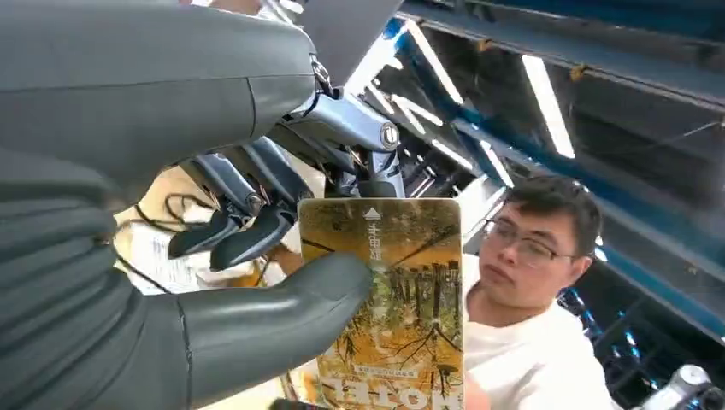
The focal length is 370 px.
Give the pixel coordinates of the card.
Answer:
(389, 298)

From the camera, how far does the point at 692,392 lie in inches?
59.31

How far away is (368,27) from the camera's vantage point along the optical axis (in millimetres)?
487
